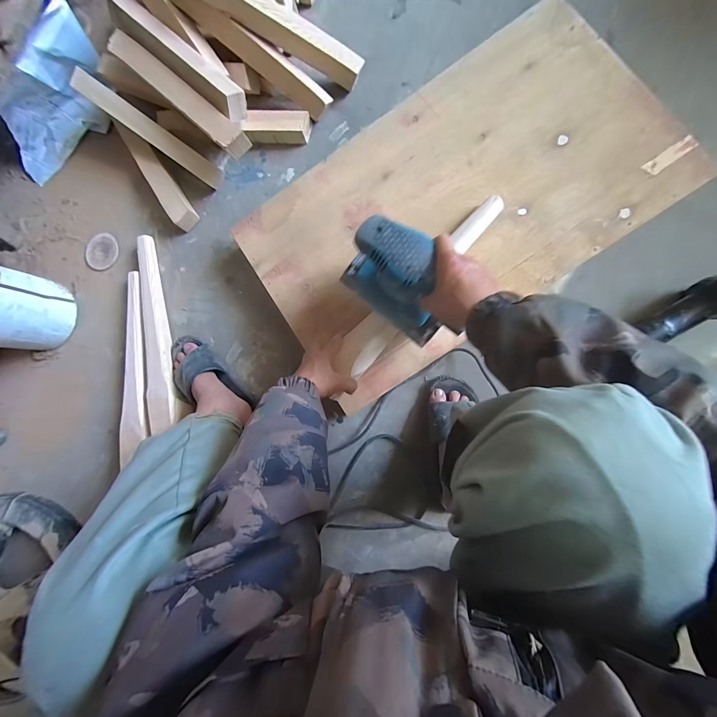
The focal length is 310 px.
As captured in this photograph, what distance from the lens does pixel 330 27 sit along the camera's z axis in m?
0.70

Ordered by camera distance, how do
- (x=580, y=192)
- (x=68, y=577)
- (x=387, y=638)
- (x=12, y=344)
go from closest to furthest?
(x=387, y=638) < (x=68, y=577) < (x=580, y=192) < (x=12, y=344)

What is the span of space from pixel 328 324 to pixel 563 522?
1.671ft

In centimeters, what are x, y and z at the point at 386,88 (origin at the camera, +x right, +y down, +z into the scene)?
(6.2, -59.6, 68.7)

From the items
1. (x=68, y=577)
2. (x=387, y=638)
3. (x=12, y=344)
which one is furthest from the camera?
(x=12, y=344)

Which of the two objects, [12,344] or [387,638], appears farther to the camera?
[12,344]

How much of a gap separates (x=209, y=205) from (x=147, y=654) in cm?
78.0

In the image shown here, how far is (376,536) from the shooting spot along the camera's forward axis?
25.24 inches

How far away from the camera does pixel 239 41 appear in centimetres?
61.1

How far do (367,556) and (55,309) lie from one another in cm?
87.5

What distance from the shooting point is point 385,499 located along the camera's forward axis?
2.117 ft

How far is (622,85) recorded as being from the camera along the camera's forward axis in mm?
545

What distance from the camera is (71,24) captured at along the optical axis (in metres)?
0.64

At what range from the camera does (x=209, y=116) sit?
588mm

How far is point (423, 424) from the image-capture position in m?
0.65

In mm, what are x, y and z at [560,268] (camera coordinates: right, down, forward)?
(362, -161, 559)

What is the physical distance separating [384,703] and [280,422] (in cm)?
28.1

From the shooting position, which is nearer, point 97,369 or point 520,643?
point 520,643

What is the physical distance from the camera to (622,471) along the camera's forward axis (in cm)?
15.2

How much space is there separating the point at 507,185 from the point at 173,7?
2.308 feet

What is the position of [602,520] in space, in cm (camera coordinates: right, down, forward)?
(11.8, 7.8, 15.0)

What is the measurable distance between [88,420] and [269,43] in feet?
2.97

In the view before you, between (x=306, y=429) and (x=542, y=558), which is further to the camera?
(x=306, y=429)
